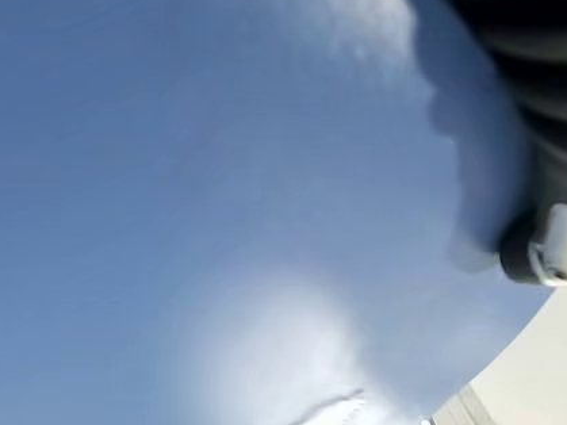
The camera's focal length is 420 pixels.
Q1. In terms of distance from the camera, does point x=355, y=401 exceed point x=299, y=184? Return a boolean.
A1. True

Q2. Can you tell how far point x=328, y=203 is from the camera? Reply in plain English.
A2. Roughly 0.069 metres.

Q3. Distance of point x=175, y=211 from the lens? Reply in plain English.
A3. It's 0.063 metres away.

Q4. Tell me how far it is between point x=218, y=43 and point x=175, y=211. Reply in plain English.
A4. About 0.028 metres.

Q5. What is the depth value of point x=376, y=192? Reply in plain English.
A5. Roughly 0.067 metres from the viewpoint.

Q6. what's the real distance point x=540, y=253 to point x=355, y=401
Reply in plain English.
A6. Approximately 0.074 metres.

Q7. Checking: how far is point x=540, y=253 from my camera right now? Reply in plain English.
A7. 0.073 metres from the camera.

